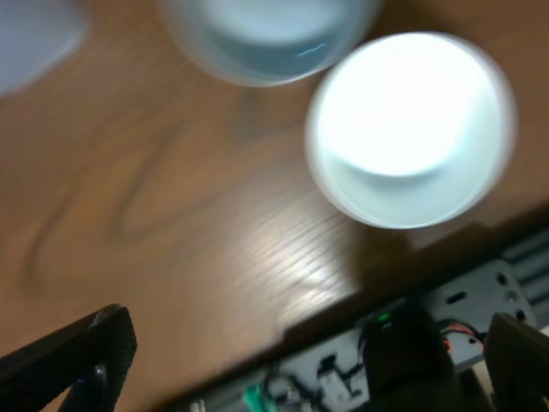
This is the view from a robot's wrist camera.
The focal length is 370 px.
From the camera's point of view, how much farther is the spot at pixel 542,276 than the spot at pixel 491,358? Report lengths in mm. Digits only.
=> 167
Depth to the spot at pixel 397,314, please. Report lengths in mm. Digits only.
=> 273
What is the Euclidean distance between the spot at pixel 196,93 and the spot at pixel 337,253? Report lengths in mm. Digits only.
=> 164
